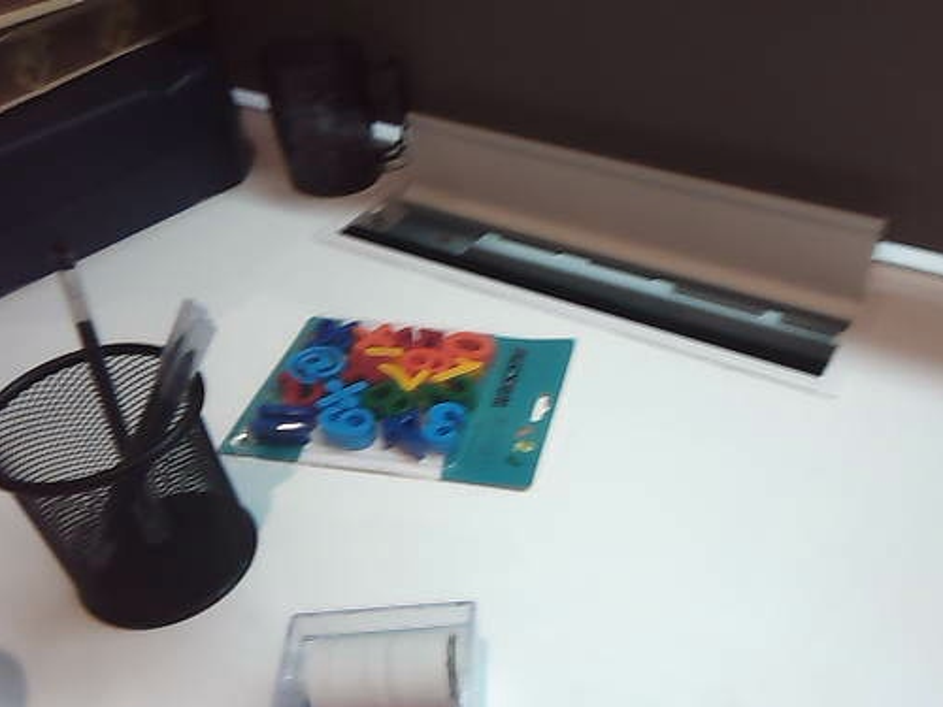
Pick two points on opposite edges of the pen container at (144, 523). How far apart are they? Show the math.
Physical size ≈ 12.8 cm
Edge pixels: (42, 364), (223, 595)
Size in pixels = √((223 − 42)² + (595 − 364)²) = 293 px
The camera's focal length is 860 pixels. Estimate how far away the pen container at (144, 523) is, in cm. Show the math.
Distance from the camera = focal length × physical size / size in pixels = 860 × 12.8 / 293 = 37.6 cm
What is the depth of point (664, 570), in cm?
41.4
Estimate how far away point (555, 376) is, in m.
0.518
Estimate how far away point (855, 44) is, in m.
0.507
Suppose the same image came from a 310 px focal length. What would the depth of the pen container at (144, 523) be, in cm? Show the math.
Distance from the camera = focal length × physical size / size in pixels = 310 × 12.8 / 293 = 13.5 cm
